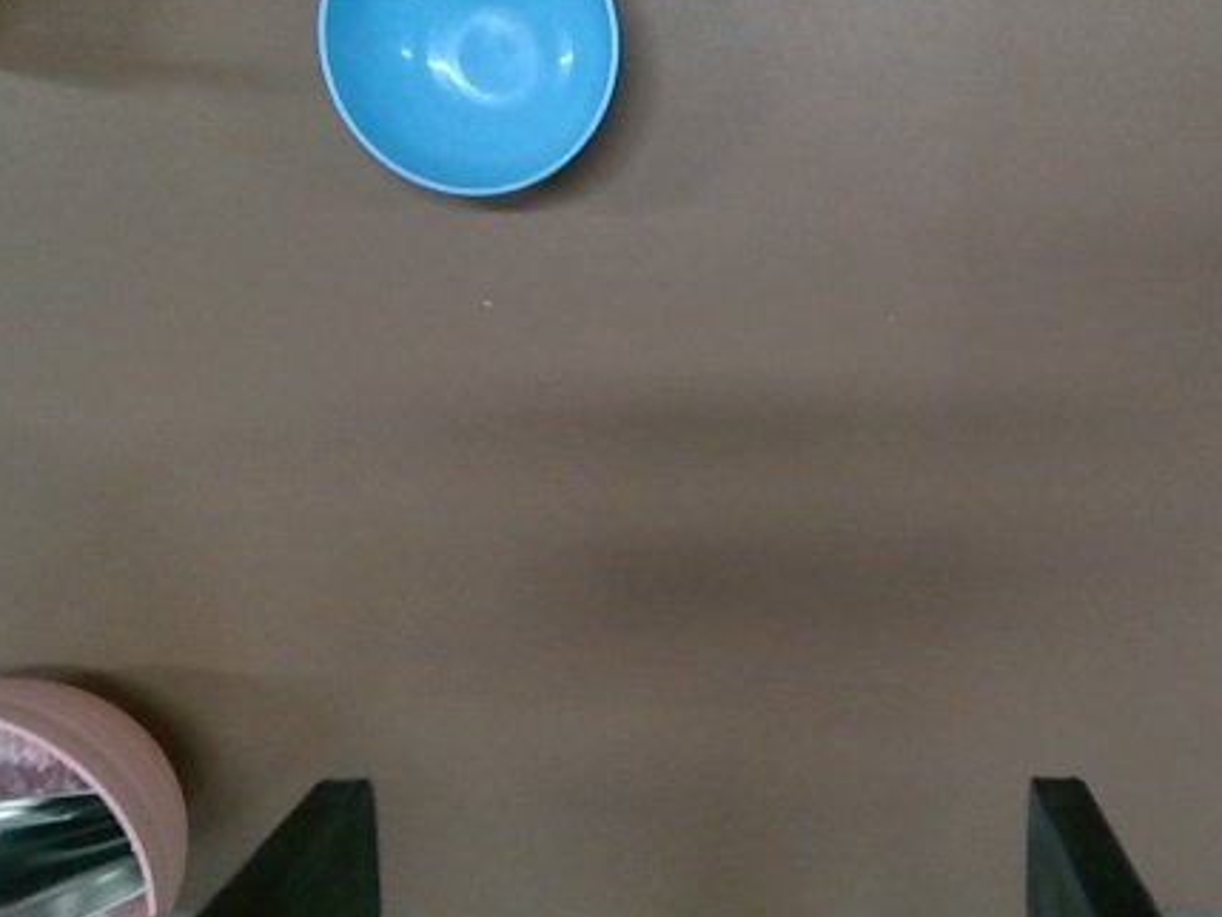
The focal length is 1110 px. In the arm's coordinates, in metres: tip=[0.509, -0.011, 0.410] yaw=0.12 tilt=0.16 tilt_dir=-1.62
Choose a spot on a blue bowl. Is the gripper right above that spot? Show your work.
Blue bowl: at (465, 18)
Spot straight below the gripper: (776, 314)
Error right in the image ≈ -0.145 m
Error up in the image ≈ 0.145 m
Image right, in the arm's axes = (cos(yaw), sin(yaw)) = (cos(0.12), sin(0.12)) = (0.993, 0.120)
Image up, in the arm's axes = (-sin(yaw), cos(yaw)) = (-0.120, 0.993)
Move = error right × image right + error up × image up = -0.145 × (0.993, 0.120) + 0.145 × (-0.120, 0.993) = (-0.161, 0.127) m
Goal = tip + move = (0.509, -0.011) + (-0.161, 0.127) = (0.348, 0.116) m
Length of the move = √((-0.161)² + 0.127²) = 0.205 m
Lined up (within 0.02 m)? 0.205 ≥ 0.02, so no
